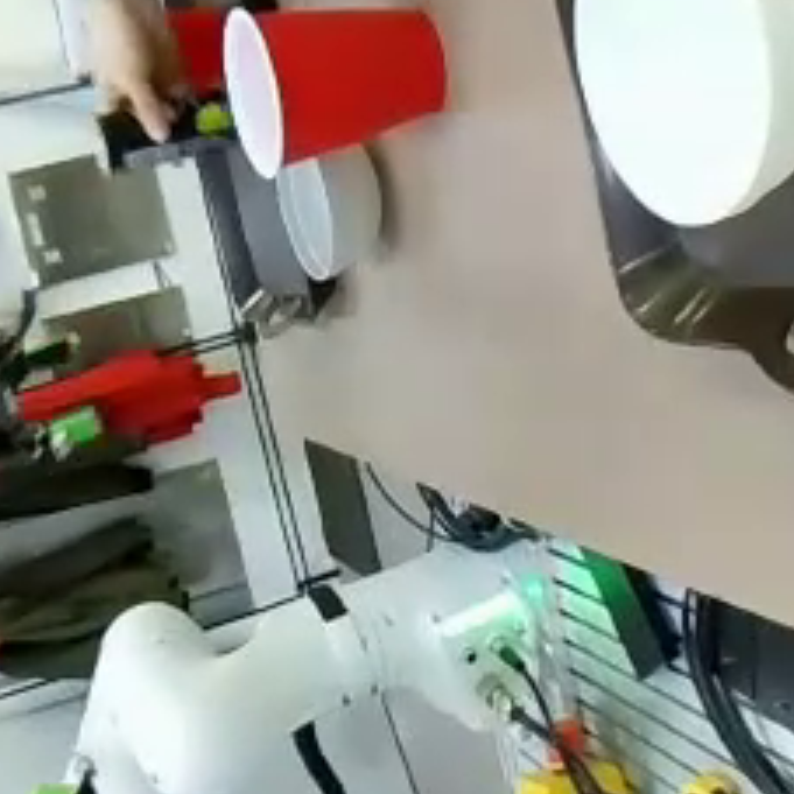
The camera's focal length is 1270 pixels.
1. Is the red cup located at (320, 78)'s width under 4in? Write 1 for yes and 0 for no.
1
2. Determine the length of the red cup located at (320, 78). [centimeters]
12.5cm
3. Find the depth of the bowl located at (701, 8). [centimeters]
37.2cm
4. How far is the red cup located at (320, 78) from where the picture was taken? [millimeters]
663mm
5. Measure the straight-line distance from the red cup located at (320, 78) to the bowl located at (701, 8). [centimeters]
33.1cm
